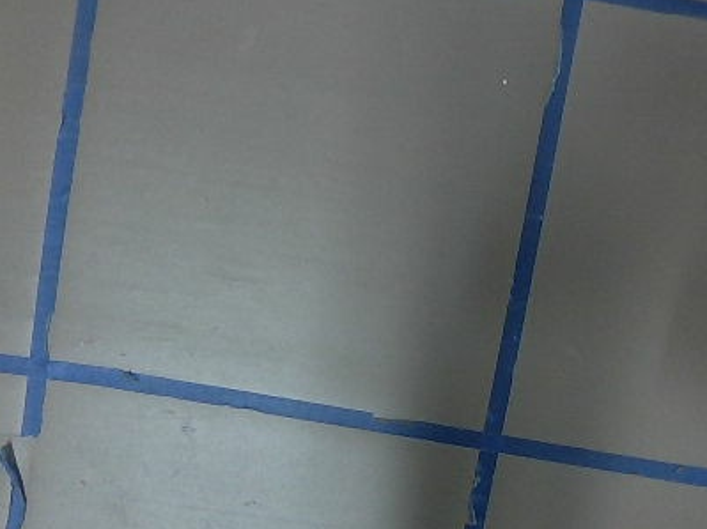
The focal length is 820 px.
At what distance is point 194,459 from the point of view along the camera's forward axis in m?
0.438

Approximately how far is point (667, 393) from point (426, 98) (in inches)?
7.87

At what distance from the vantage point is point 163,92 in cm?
42.8

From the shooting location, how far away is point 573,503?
16.90 inches

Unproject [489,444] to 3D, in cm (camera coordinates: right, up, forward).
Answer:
(7.2, -9.6, 43.0)

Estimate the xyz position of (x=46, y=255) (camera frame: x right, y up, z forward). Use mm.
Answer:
(-158, 4, 436)

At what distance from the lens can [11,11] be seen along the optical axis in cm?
42.9

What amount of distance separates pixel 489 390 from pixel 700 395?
0.366 ft

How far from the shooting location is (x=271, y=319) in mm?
432

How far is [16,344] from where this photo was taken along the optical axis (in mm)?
439

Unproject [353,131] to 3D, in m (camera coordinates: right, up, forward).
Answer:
(0.000, 0.068, 0.424)

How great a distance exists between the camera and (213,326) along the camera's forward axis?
43.4 cm

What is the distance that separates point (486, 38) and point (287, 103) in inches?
4.18

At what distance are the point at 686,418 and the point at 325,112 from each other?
248 millimetres

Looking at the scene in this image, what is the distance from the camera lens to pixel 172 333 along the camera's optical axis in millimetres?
435

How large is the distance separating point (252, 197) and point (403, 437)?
0.149 m

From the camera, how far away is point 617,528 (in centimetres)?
42.9
